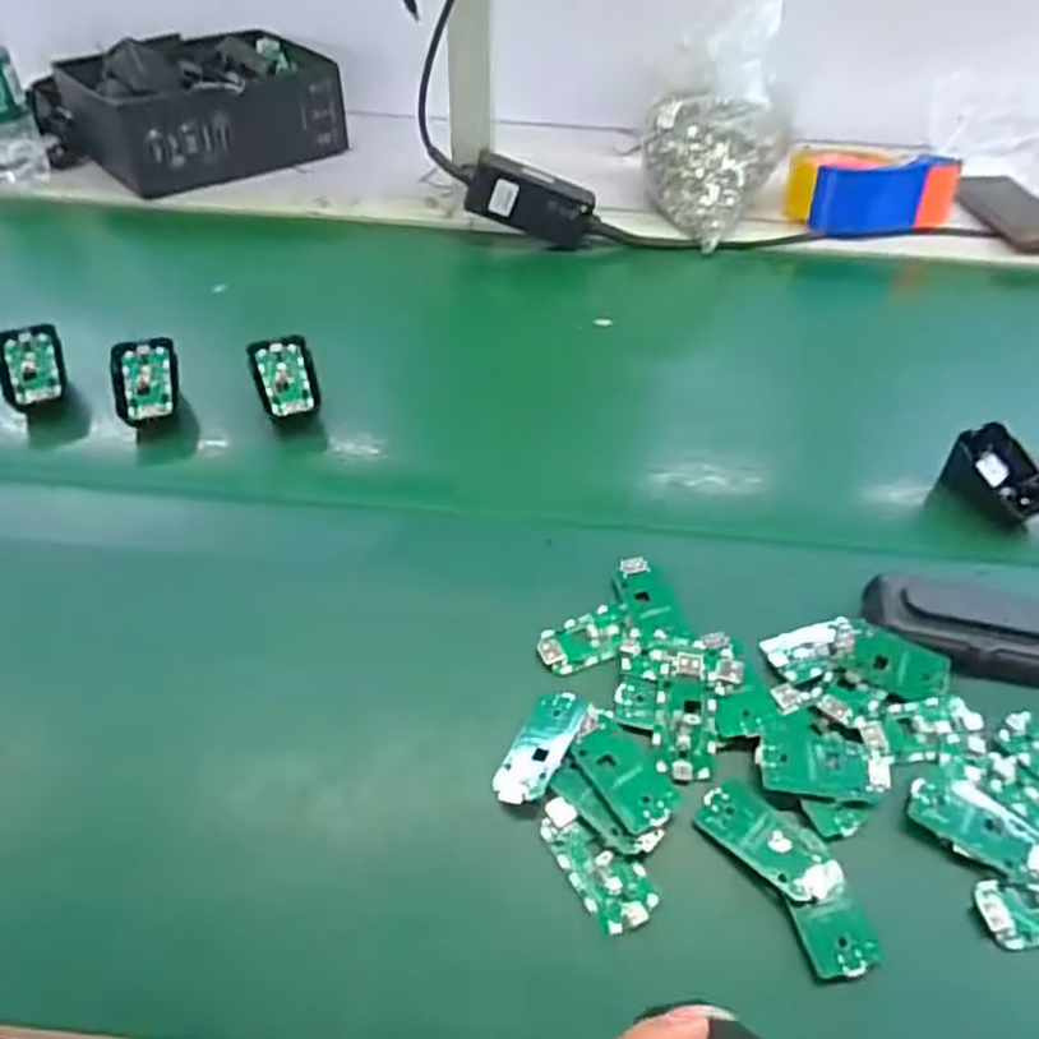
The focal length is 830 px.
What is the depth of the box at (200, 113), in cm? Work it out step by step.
Edge pixels: (73, 134), (339, 75)
True size ~ 29.2 cm
Size in pixels = sqrt((339 - 73)**2 + (134 - 75)**2) = 272 px
Distance = focal length * true size / size in pixels = 830 * 29.2 / 272 = 89.1 cm
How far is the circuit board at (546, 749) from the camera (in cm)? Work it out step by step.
Edge pixels: (571, 693), (507, 805)
True size ~ 6.5 cm
Size in pixels = sqrt((571 - 507)**2 + (805 - 693)**2) = 129 px
Distance = focal length * true size / size in pixels = 830 * 6.5 / 129 = 41.8 cm
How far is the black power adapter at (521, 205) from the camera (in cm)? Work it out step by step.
Edge pixels: (470, 177), (590, 225)
True size ~ 11.8 cm
Size in pixels = sqrt((590 - 470)**2 + (225 - 177)**2) = 129 px
Distance = focal length * true size / size in pixels = 830 * 11.8 / 129 = 75.9 cm
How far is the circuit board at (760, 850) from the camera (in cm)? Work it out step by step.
Edge pixels: (707, 792), (840, 893)
True size ~ 7.8 cm
Size in pixels = sqrt((840 - 707)**2 + (893 - 792)**2) = 167 px
Distance = focal length * true size / size in pixels = 830 * 7.8 / 167 = 38.8 cm
